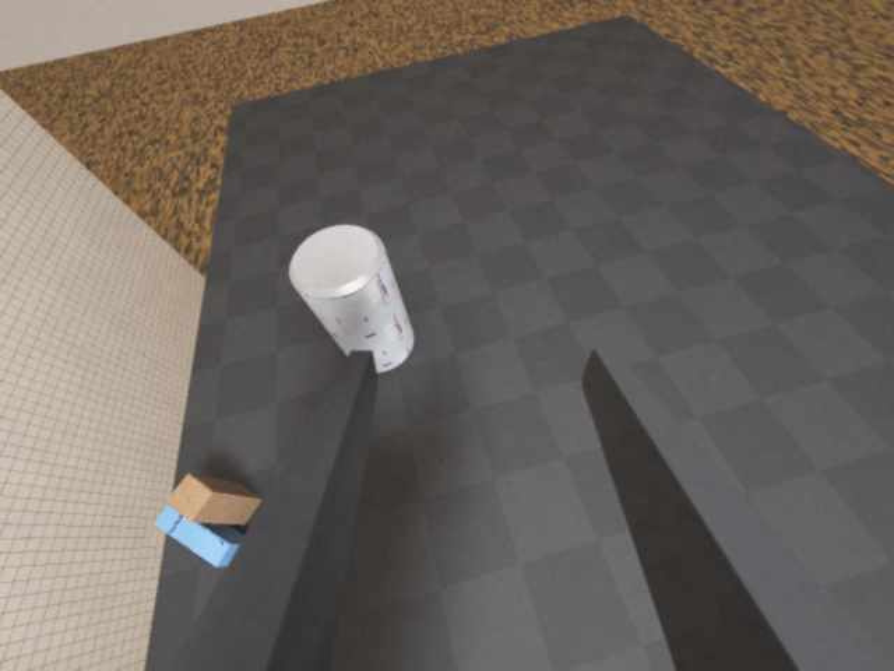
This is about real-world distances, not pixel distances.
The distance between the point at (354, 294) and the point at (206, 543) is 19.5cm.
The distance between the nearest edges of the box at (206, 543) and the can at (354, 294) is 15.1cm.
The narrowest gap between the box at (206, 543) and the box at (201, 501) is 0.6cm.
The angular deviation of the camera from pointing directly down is 31°.
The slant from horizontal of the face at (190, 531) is 0°.
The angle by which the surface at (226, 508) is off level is 90°.
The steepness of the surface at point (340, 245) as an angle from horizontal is 0°.
